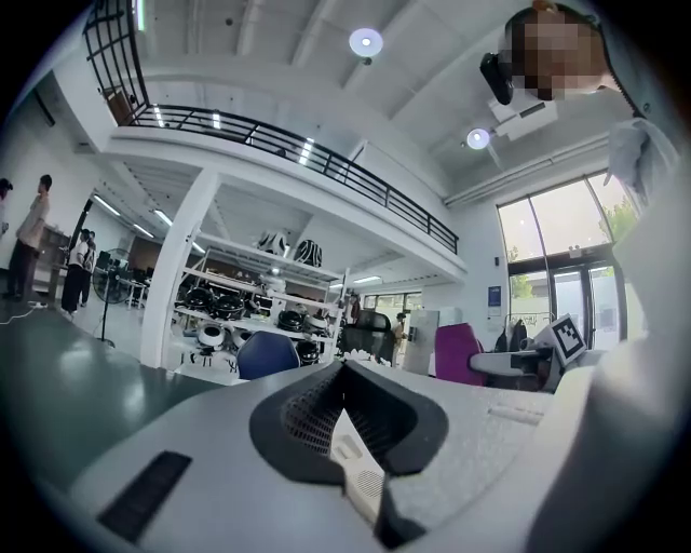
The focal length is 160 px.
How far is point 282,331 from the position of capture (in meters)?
1.852

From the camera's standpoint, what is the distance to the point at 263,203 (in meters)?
2.550

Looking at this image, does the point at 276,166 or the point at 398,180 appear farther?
the point at 398,180

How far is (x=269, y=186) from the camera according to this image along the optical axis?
179.0 cm

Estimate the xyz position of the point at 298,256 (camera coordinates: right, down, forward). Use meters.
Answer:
(-0.576, -0.283, 2.026)

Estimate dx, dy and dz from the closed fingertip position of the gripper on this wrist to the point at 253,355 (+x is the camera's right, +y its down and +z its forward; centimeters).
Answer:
(-63.1, 47.8, 87.2)

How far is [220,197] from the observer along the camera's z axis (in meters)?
2.417

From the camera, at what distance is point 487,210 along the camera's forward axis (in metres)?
3.343

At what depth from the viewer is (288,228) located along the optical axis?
3311 mm

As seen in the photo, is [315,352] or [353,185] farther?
[353,185]

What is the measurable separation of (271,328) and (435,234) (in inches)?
152.93

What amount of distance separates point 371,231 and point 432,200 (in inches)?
111.93

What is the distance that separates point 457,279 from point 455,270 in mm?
253

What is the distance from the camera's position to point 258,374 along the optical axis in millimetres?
940

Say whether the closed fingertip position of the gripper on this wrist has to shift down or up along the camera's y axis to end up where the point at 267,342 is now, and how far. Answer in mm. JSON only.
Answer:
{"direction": "down", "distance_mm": 421}

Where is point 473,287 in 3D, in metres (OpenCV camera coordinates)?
(3.098, 0.217, 3.317)

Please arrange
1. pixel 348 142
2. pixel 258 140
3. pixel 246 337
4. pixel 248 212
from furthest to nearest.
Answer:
pixel 348 142 → pixel 248 212 → pixel 258 140 → pixel 246 337

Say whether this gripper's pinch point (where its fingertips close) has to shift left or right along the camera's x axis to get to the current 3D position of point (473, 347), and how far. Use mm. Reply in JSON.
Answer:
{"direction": "right", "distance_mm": 188}

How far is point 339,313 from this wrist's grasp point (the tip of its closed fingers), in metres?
2.041

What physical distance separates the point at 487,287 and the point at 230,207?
5780 millimetres

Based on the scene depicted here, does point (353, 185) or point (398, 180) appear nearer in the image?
point (353, 185)

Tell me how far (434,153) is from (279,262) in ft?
16.568

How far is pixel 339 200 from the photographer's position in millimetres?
2199

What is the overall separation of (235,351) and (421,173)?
5.348 metres

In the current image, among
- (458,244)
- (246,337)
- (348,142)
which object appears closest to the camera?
(246,337)

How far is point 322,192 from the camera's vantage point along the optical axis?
2090 mm

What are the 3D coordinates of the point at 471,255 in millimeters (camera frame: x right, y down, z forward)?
(3250, -597, 3542)
